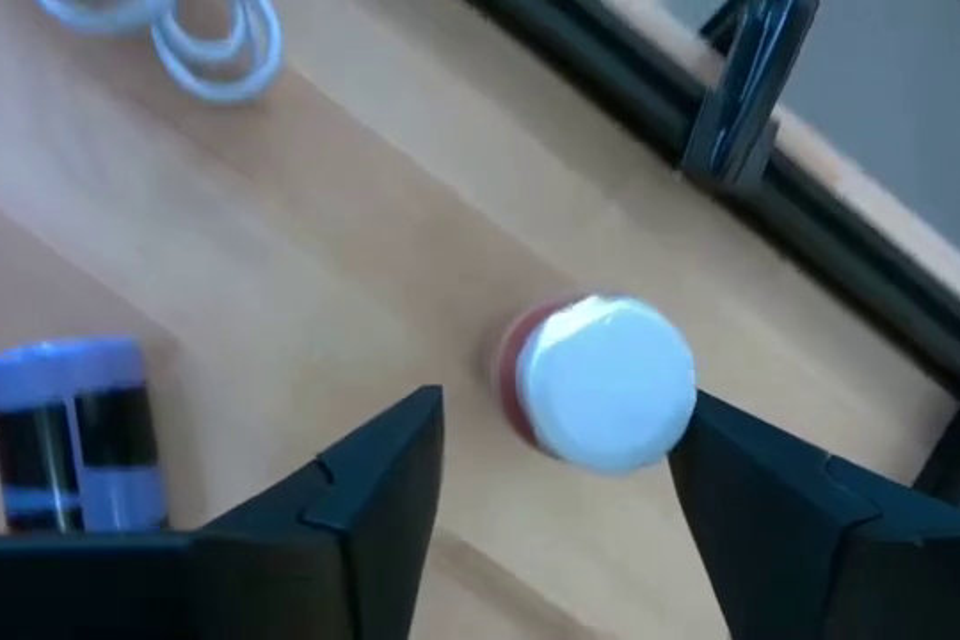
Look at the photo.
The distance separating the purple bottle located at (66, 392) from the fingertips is 123 millimeters.
